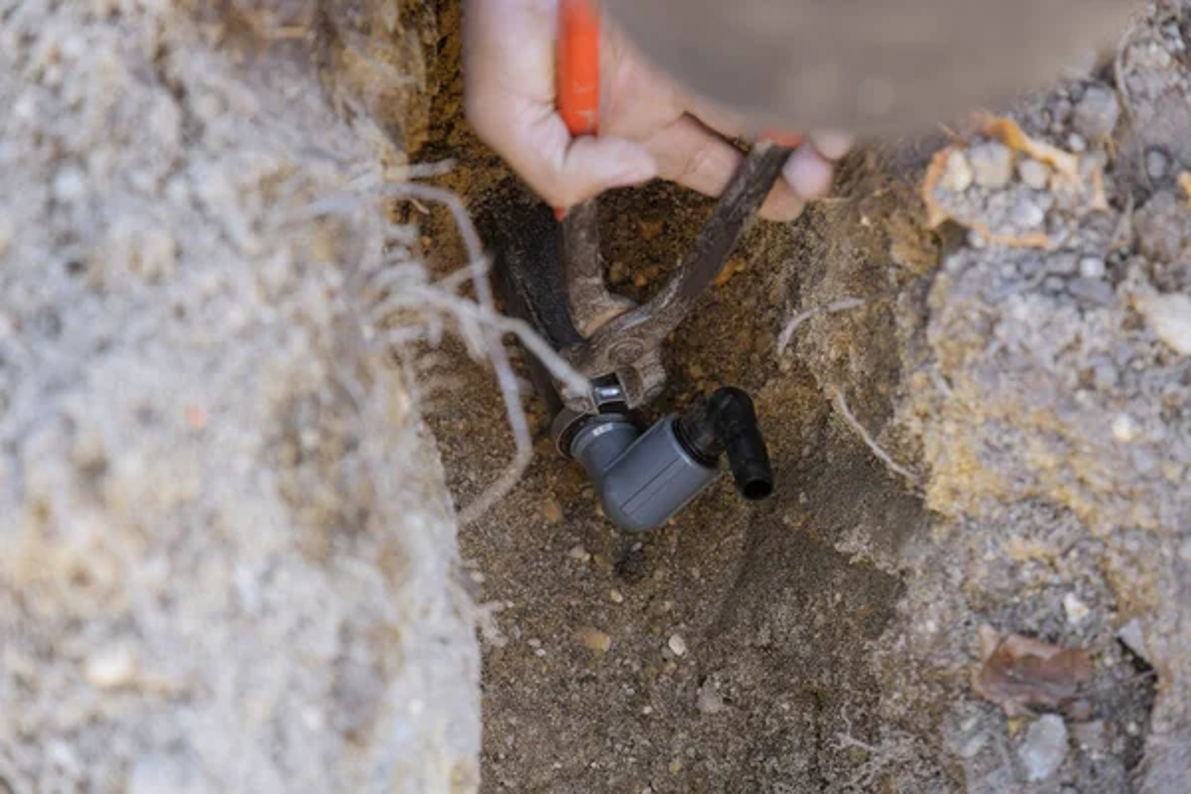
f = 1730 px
A grasp on the black elbow fitting near (667, 457) requires a jaw opening of about 0.040 m.
Along the camera's viewing axis, the black hose fitting near (729, 439) is 0.689 m out.
The longest measurement of the black hose fitting near (729, 439) is around 0.045 m.
